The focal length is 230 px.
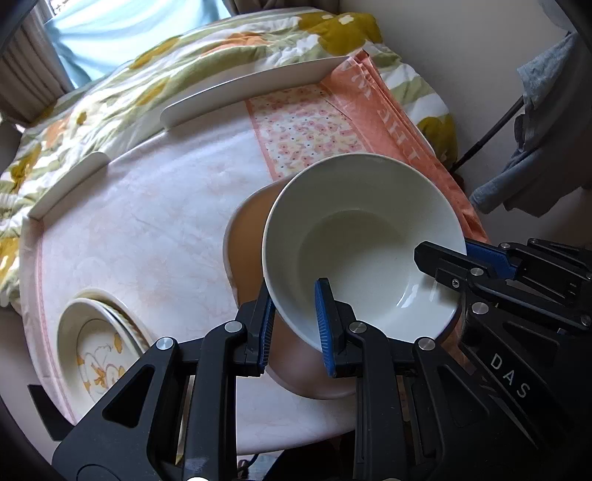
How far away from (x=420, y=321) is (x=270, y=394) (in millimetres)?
140

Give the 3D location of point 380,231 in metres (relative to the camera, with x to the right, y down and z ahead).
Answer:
(0.058, 0.004, 0.149)

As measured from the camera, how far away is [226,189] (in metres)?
0.224

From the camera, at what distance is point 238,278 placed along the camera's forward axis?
134mm

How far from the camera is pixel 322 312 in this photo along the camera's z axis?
0.090 meters

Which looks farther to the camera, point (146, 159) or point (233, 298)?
point (146, 159)

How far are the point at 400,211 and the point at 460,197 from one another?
9.6cm

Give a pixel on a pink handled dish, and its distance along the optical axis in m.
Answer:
[248, 241], 0.142 m

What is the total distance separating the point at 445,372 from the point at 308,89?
12.38 inches

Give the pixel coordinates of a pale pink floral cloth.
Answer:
[148, 222]

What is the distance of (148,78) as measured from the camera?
58.7cm

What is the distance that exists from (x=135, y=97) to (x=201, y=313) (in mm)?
802

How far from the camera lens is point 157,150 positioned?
0.243 m

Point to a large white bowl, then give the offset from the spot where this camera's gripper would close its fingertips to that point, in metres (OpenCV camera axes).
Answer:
(363, 241), offset (0.045, -0.025, 0.019)

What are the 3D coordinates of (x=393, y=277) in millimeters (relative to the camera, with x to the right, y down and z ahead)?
(65, 34, 141)

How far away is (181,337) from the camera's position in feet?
0.576

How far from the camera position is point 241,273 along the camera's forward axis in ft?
0.444

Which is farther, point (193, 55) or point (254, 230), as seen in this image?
point (193, 55)

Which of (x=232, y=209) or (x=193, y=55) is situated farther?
(x=193, y=55)

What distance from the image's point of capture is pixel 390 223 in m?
0.148
